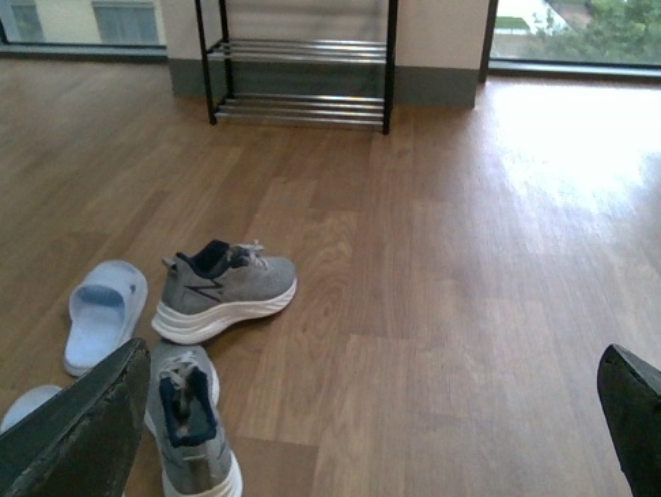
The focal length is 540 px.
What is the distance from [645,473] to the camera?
8.7cm

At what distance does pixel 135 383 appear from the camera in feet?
0.30

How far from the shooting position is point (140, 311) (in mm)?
818

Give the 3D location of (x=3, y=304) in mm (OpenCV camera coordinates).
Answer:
(-524, 89, 863)

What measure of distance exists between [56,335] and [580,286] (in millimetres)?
833

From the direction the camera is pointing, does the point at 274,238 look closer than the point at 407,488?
No

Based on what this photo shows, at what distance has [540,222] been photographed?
1072 mm

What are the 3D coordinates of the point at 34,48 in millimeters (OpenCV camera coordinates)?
(-1151, -779, 2074)

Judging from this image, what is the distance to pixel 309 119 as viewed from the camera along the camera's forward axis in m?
1.53

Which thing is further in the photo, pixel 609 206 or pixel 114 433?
pixel 609 206

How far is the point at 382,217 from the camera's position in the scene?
1089 millimetres

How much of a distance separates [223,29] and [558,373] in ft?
4.31

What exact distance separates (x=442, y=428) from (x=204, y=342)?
0.35 metres

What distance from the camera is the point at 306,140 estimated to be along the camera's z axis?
140.7 cm

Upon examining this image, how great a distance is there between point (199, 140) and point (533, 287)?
3.012 feet

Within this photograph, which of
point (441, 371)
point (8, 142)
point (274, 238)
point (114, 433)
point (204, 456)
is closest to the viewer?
point (114, 433)

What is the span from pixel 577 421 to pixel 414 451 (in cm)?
21.5

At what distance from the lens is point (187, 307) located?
2.365ft

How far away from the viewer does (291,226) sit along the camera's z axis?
1064 mm

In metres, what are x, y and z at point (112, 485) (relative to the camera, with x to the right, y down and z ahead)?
(-0.035, 0.038, 0.086)

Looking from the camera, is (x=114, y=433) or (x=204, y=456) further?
(x=204, y=456)

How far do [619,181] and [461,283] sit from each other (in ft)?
1.91

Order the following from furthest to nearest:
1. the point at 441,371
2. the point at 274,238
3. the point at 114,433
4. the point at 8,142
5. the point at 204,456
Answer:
the point at 8,142 > the point at 274,238 > the point at 441,371 > the point at 204,456 > the point at 114,433
